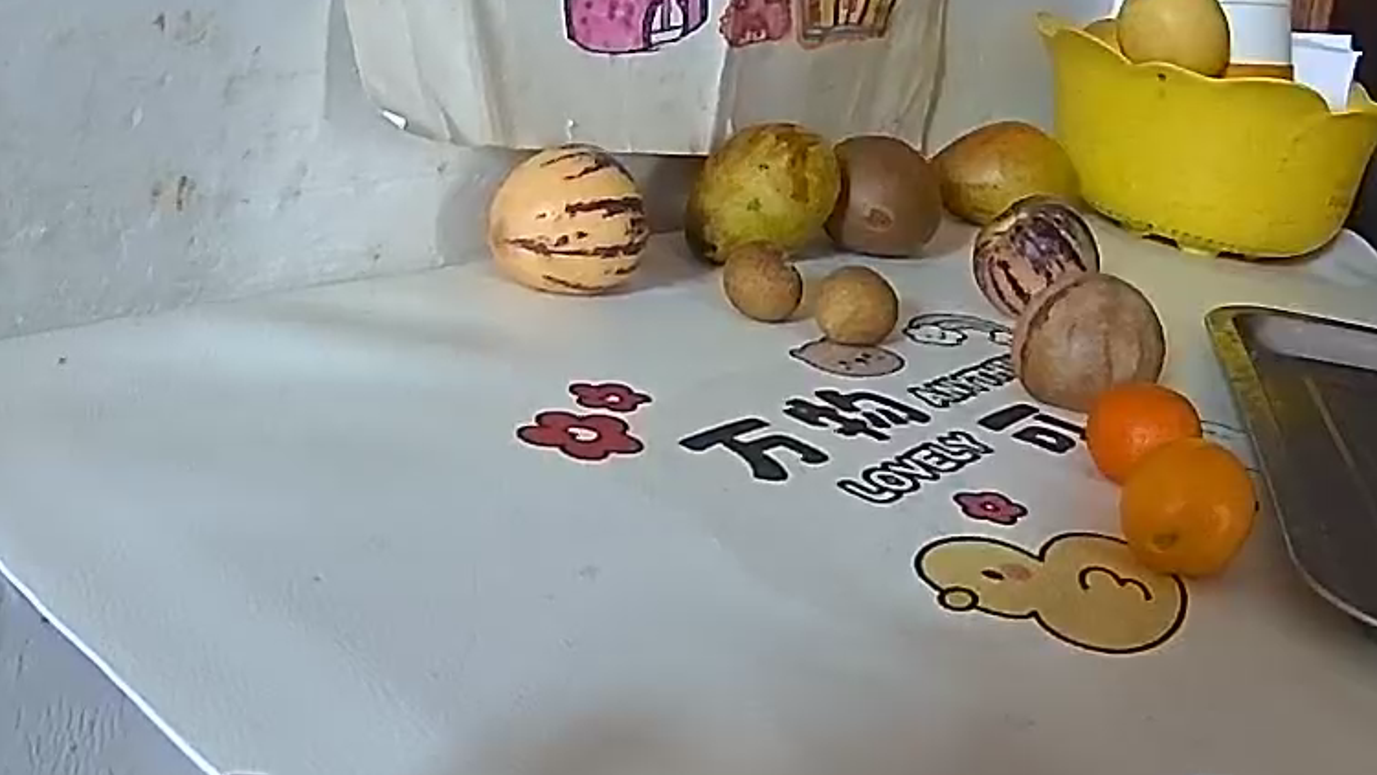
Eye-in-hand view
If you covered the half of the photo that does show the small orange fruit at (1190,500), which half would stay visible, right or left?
left
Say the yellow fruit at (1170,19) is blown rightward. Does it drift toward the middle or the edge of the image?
the edge
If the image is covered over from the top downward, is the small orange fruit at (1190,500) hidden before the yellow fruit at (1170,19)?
no
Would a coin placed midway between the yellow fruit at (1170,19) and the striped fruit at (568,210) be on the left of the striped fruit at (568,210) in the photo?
no
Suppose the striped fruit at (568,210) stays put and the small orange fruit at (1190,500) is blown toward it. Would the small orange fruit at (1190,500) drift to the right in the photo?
no
